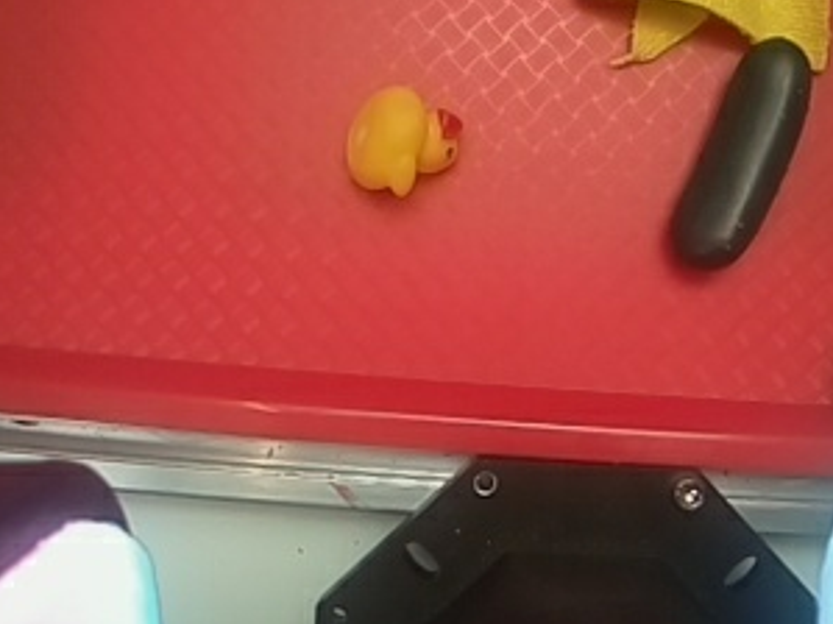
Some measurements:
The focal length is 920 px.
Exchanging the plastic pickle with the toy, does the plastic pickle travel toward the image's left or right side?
left
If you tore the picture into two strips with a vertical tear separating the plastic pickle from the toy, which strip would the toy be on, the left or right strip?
left
